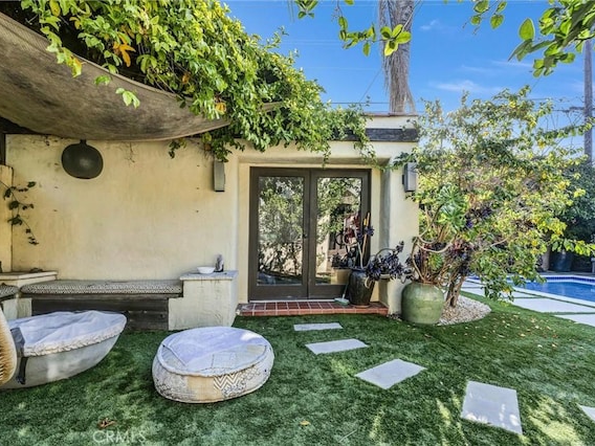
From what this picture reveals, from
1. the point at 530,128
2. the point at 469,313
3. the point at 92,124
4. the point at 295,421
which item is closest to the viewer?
the point at 295,421

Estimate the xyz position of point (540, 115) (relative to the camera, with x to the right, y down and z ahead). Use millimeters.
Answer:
(3137, -1388, 3909)

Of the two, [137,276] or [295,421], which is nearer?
[295,421]

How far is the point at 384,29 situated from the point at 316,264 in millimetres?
4239

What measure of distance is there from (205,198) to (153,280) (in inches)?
54.9

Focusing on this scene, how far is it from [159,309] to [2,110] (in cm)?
255

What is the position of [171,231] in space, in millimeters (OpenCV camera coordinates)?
(-1853, 131, 4446)

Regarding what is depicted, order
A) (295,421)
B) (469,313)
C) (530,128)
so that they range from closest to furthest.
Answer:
1. (295,421)
2. (530,128)
3. (469,313)

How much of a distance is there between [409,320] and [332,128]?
2.92 m

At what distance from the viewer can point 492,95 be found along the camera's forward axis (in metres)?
4.01

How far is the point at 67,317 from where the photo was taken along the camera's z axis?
2.69m

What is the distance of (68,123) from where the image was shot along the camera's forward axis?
2.94 meters

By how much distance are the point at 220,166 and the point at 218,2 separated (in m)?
2.12

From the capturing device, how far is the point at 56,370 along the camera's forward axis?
2.39m

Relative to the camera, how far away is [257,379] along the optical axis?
2.35m

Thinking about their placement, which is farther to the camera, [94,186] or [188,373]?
[94,186]

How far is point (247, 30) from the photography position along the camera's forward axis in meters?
3.03

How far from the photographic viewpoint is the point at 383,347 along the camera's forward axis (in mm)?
3289

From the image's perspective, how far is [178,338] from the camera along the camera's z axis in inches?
102

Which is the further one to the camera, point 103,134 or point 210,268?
point 210,268

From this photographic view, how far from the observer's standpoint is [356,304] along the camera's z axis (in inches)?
185

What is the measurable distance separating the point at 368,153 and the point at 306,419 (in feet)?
11.5

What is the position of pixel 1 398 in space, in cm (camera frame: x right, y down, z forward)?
(-219, 130, 224)
